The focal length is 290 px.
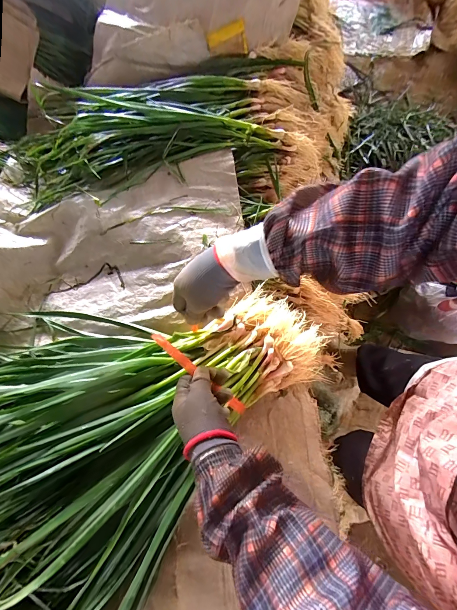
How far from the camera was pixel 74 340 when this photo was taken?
539mm

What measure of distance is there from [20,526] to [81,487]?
0.082 meters

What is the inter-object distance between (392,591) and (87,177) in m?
0.763

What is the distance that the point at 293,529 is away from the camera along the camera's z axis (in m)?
0.260

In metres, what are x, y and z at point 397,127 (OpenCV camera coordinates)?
(0.734, -0.771, 1.270)

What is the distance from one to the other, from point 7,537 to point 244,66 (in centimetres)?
97.3

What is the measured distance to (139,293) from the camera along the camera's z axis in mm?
566

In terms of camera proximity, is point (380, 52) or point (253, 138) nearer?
point (253, 138)

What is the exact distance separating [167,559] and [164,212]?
0.583 m

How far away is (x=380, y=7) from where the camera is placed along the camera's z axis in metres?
1.710

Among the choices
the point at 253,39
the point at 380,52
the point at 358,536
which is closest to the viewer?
the point at 253,39

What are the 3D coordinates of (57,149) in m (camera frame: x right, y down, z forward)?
(-0.374, -0.339, 0.639)

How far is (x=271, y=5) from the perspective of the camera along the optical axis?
2.258 ft

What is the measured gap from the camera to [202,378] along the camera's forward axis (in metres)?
0.379

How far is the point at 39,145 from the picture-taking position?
2.290ft

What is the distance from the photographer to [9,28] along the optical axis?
73.6cm

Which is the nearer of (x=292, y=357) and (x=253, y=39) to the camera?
(x=292, y=357)

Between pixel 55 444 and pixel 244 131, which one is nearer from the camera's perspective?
pixel 55 444

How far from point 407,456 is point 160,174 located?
0.710m

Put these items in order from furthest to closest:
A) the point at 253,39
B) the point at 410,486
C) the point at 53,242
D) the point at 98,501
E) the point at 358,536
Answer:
the point at 358,536, the point at 253,39, the point at 53,242, the point at 410,486, the point at 98,501

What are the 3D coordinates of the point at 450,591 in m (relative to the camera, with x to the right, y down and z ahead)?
(0.284, 0.367, 0.375)

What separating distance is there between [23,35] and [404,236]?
1.060 m

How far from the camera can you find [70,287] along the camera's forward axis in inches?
23.75
